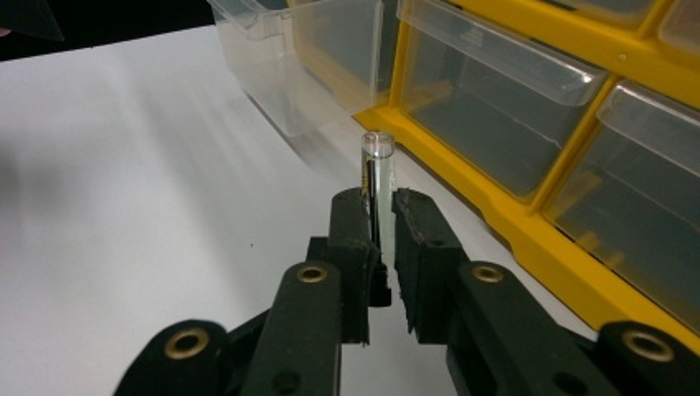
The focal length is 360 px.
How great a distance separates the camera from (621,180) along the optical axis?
15.1 cm

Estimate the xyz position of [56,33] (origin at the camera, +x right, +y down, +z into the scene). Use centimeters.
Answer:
(-16.1, -9.0, 19.6)

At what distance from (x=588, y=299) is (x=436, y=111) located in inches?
5.26

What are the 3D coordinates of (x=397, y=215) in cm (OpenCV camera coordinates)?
(1.2, 0.4, 9.0)

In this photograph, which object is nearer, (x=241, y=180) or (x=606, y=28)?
(x=606, y=28)

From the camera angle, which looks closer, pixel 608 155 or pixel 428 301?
pixel 428 301

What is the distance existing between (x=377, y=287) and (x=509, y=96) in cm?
14.1

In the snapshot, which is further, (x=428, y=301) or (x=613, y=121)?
(x=613, y=121)

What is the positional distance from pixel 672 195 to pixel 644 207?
0.037 feet

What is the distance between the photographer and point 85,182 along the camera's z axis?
0.774 ft

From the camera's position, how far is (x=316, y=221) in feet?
0.719

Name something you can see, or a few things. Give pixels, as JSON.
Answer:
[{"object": "clear tube", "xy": [380, 177]}]

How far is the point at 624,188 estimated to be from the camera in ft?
0.495

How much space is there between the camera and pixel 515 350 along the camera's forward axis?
0.051 metres

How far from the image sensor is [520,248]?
195 millimetres

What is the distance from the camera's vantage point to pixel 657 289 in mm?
155

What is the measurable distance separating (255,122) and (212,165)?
5.6cm

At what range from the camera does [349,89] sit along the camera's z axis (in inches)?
9.31
